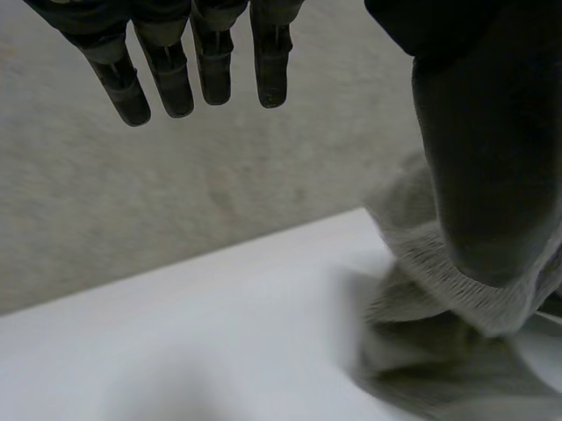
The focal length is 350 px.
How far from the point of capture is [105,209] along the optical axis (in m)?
0.614

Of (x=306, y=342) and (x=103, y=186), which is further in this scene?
(x=103, y=186)

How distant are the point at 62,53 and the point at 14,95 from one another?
9.8cm

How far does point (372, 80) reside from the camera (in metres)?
0.818

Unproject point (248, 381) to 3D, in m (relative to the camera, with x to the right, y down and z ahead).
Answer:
(-0.039, 0.198, 0.402)

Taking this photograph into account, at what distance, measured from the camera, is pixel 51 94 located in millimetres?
546

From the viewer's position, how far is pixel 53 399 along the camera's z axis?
403 millimetres

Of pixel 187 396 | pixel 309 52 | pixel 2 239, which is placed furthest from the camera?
pixel 309 52

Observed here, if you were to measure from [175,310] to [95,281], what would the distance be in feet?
0.636

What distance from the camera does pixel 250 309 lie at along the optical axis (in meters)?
0.528

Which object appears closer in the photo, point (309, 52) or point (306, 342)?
point (306, 342)

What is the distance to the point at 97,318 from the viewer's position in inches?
21.29

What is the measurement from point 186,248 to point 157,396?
33.5 cm

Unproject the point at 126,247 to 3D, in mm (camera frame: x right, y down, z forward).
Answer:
(-290, 64, 642)

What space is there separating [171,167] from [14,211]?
0.853ft

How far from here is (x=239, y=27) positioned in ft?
2.156

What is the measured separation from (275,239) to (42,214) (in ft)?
1.395

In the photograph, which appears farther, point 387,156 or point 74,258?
point 387,156

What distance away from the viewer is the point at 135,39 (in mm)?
584

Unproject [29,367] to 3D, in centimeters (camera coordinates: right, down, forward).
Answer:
(-33.7, 20.5, 45.6)

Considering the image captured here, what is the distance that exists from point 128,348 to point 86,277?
218 millimetres

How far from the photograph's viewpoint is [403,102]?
0.874 metres

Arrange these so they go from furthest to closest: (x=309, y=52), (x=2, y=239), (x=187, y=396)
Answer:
1. (x=309, y=52)
2. (x=2, y=239)
3. (x=187, y=396)
